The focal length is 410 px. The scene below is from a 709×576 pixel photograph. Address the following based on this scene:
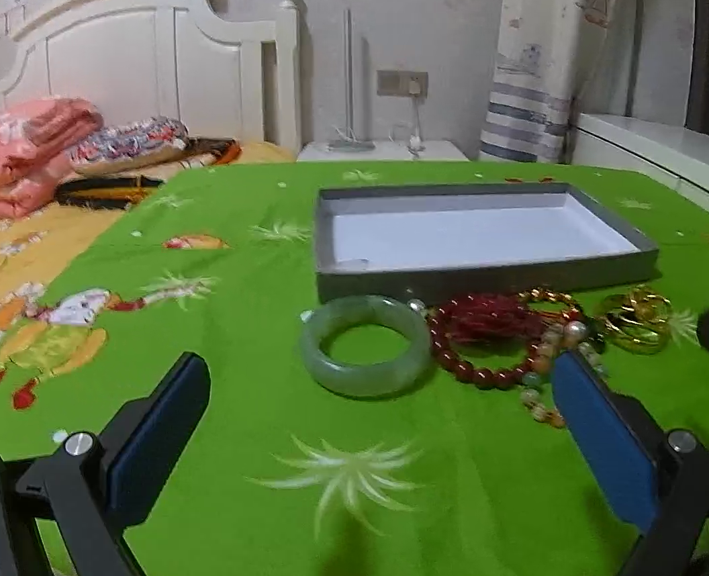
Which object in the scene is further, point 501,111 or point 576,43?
point 501,111

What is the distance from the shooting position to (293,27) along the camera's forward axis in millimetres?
1135

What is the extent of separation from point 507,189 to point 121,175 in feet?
3.136

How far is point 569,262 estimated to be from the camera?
0.282 meters

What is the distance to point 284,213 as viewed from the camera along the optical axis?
44.8cm

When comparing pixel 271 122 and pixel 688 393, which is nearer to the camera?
pixel 688 393

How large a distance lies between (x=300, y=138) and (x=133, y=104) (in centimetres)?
66.5

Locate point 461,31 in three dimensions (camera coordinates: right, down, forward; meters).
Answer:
(0.358, -0.864, 1.180)

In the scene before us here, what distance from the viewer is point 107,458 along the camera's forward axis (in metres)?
0.068

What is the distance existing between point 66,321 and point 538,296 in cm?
37.1

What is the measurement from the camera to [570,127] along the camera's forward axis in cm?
87.2

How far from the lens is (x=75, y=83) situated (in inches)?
47.61

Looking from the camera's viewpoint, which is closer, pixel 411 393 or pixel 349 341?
pixel 411 393

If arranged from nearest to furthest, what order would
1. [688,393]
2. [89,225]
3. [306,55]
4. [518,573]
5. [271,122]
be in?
1. [518,573]
2. [688,393]
3. [89,225]
4. [306,55]
5. [271,122]

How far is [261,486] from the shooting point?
177mm

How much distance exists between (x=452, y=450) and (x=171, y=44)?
150.5 cm

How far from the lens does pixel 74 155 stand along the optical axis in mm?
932

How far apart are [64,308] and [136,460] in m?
0.295

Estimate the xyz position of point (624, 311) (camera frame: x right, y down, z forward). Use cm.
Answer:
(19.8, 2.3, 26.0)

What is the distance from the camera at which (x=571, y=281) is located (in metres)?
0.293

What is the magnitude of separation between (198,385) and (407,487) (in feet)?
0.376

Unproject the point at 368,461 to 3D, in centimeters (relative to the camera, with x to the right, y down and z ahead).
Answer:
(0.6, 8.4, 18.8)

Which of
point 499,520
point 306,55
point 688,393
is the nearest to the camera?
point 499,520
